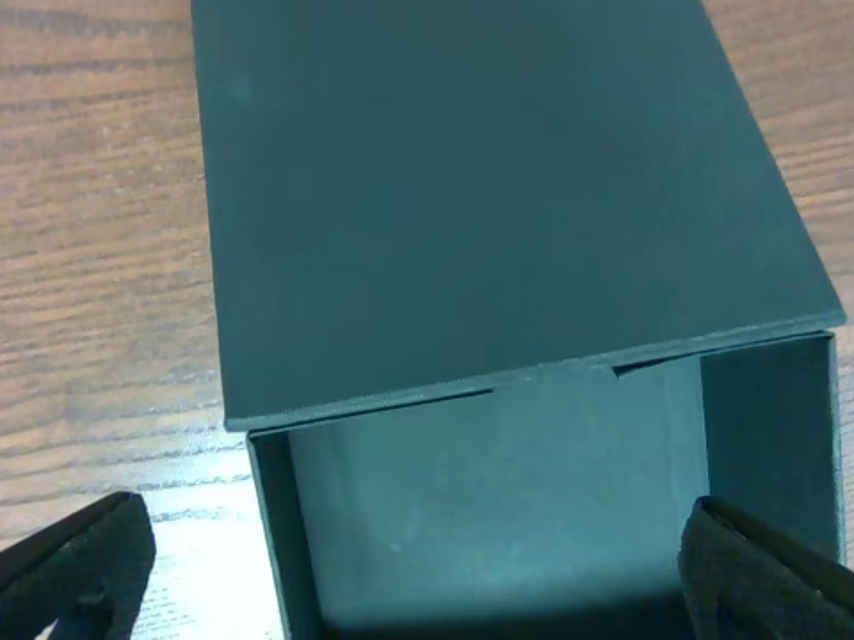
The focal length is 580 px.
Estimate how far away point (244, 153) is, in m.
0.20
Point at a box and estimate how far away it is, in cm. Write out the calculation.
Location: (527, 301)
Endpoints: (217, 319), (842, 319)
Size in pixels = 842 − 217 = 625 px
Physical size ≈ 20.0 cm
Depth = focal length × physical size ÷ size in pixels = 580 × 20.0 ÷ 625 = 18.6 cm
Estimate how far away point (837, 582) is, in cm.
6.5
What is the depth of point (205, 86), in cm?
20.9
